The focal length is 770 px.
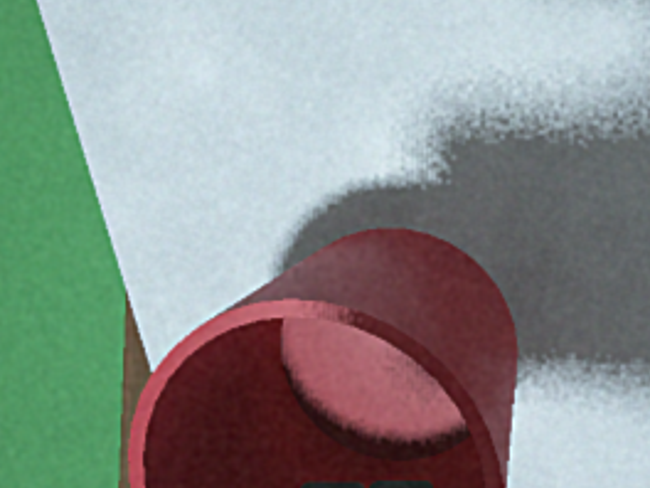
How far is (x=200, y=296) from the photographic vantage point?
23.0cm

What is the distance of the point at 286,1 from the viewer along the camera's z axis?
209 millimetres

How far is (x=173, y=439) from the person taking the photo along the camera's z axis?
0.156m

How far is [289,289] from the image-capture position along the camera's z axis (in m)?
0.141

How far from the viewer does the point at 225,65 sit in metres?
0.216

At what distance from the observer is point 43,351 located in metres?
0.990

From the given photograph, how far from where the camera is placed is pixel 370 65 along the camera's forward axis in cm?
20.6
